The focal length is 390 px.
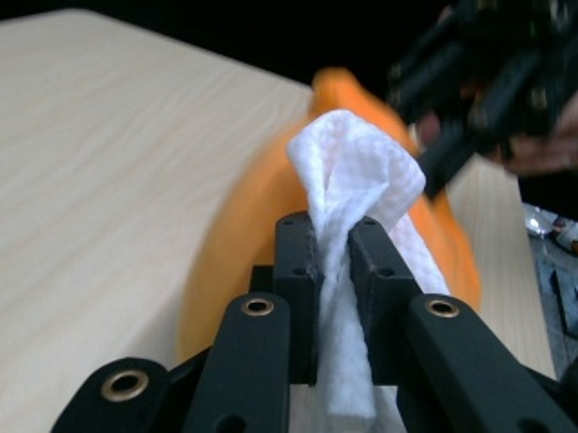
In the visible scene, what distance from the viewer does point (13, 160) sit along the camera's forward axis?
0.275 meters

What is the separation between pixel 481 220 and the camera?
0.339m

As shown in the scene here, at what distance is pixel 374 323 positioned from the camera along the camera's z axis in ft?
0.244

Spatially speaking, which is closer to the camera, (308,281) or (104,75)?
(308,281)

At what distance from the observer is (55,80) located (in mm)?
373

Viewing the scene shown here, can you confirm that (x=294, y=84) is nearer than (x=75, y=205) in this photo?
No

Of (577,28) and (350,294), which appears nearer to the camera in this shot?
(350,294)

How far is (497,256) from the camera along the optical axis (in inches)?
12.09

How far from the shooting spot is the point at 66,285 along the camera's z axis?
20.9 centimetres

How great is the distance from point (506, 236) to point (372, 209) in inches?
10.89

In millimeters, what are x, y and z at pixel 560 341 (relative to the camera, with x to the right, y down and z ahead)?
(802, 369, 1148)

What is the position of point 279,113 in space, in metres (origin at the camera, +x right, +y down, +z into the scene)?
(-0.009, -0.109, 0.416)

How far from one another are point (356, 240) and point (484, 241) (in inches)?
10.62

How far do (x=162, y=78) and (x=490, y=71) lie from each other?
33.4 cm

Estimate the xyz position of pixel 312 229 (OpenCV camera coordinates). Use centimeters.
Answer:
(0.6, 0.3, 9.8)

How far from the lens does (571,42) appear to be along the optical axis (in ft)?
0.513

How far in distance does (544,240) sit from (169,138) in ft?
5.332

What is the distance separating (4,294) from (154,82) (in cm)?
28.0

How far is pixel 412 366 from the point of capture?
68 millimetres

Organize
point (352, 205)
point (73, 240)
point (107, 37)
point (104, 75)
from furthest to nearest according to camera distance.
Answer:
point (107, 37) > point (104, 75) > point (73, 240) > point (352, 205)

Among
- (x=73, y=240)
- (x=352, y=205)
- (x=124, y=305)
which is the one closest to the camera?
(x=352, y=205)

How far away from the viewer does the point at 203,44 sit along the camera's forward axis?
0.609 meters

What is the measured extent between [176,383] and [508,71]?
17.2cm
